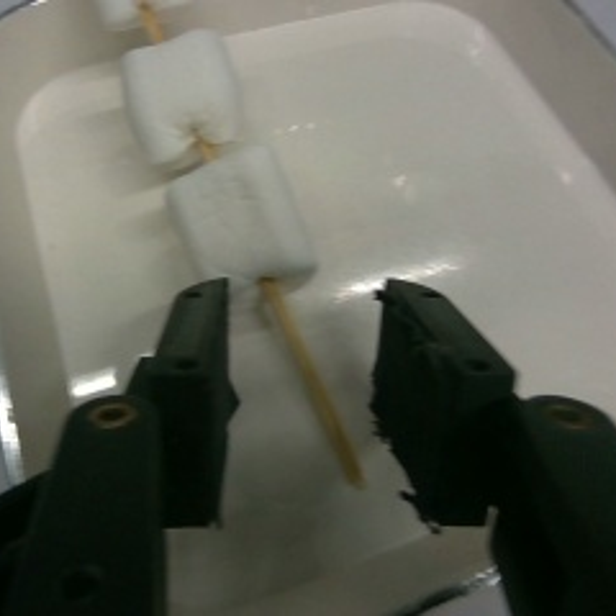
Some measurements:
### If the robot grabbed at the view's centre and missed the shallow white tray at [504, 183], which way should the next attempt move, left or right? Return JSON.
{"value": "right"}

### To get the white marshmallow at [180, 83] out of the picture by the longest sideways route, do I slide it left or right? Return JSON.
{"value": "right"}

### Is the shallow white tray at [504, 183] less or more of a hazard to an arm working on the right side of the view than to one on the left? Return JSON.
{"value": "more"}

### Suppose you trimmed away the right half of the picture. Would most of the white marshmallow remain? Return JSON.
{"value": "yes"}

